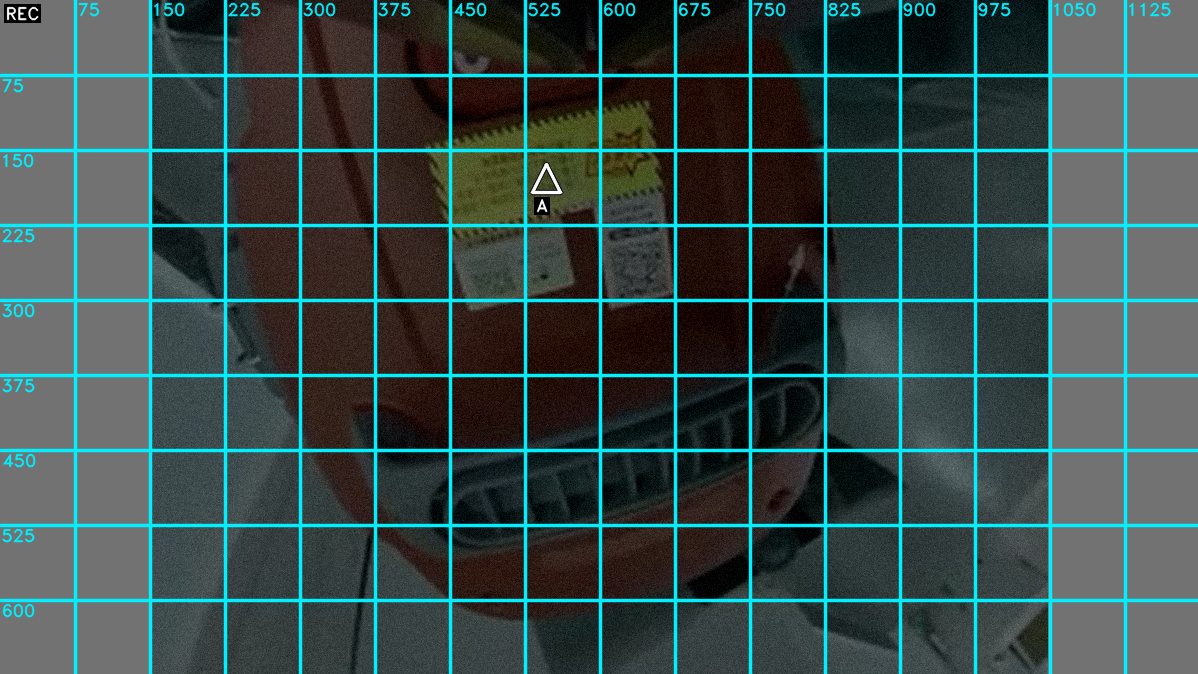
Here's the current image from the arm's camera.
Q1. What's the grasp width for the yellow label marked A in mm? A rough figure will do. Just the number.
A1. 24

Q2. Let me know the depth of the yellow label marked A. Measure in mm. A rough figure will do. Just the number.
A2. 124

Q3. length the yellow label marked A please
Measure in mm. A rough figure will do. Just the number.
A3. 60

